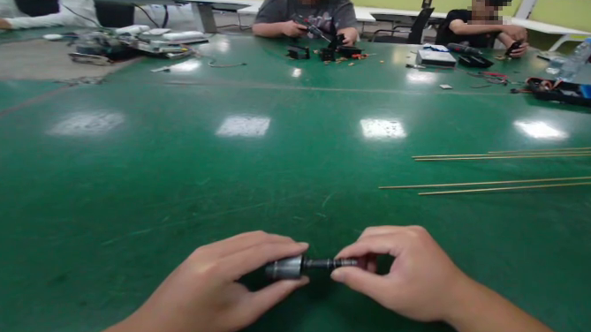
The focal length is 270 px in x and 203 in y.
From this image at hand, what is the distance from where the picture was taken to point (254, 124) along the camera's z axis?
2.095ft

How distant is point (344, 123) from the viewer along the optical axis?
631mm

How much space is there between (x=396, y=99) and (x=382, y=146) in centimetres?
30.0

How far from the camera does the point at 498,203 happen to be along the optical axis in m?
0.403

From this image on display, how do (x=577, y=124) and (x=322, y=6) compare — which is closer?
(x=577, y=124)

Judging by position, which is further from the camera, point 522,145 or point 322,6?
point 322,6

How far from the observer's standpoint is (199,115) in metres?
0.696

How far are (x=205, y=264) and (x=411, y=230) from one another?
0.592 ft

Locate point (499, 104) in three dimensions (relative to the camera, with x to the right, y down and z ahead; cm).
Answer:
(59.9, -22.5, 67.2)

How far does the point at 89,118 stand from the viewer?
722 millimetres

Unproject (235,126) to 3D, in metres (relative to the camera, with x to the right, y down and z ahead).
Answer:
(-0.124, -0.119, 0.641)

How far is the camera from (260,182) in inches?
19.68

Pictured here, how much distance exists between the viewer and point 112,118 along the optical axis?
714mm

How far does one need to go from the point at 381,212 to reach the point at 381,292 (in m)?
0.168

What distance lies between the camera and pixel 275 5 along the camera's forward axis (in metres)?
1.292

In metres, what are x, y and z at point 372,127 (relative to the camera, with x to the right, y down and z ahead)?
(0.173, -0.112, 0.605)

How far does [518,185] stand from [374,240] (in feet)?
1.087

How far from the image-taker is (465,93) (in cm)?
74.1

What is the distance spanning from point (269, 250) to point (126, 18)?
354.9 cm

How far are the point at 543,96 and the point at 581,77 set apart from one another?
1.182 feet
